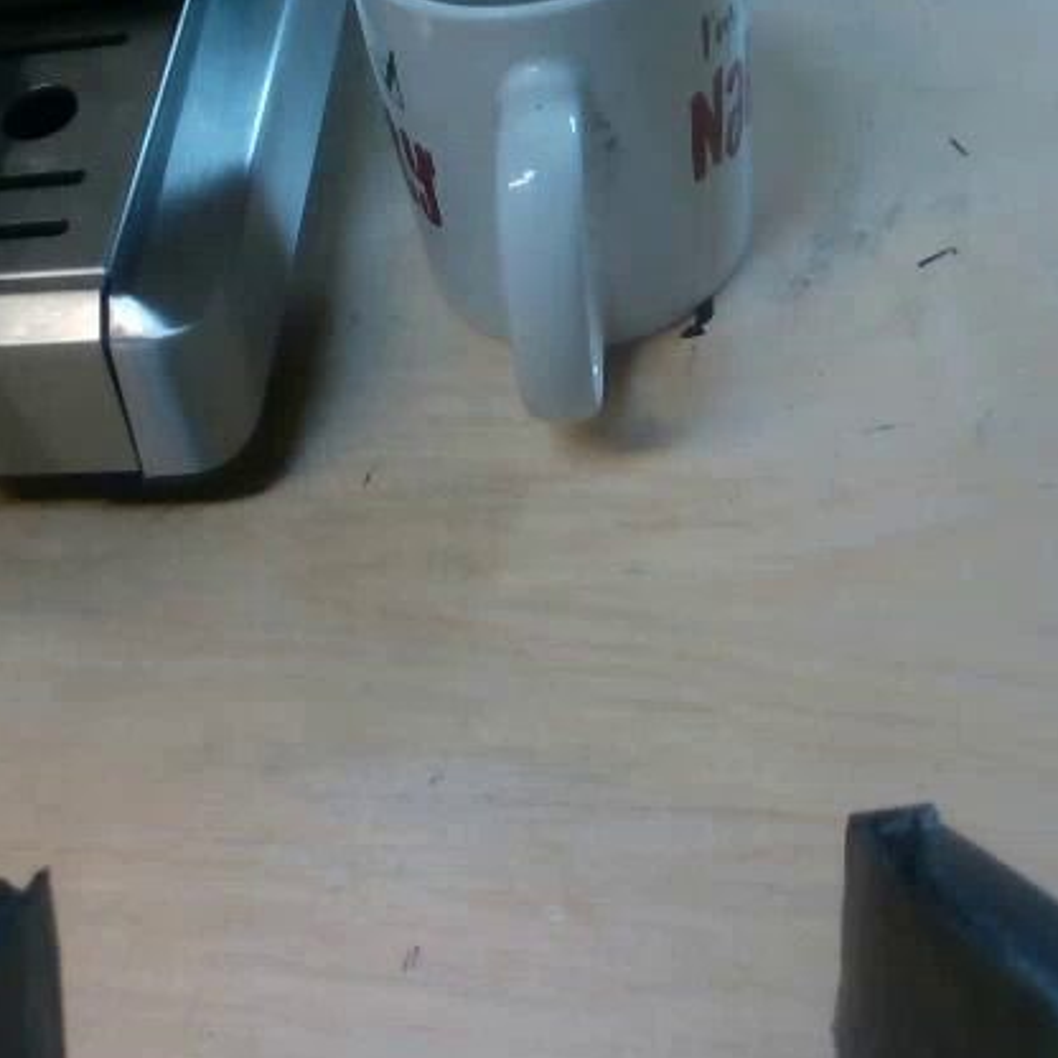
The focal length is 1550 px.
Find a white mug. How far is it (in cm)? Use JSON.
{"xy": [570, 108], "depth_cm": 29.5}
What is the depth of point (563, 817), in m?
0.31
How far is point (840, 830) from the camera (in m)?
0.29
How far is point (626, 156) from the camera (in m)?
0.32
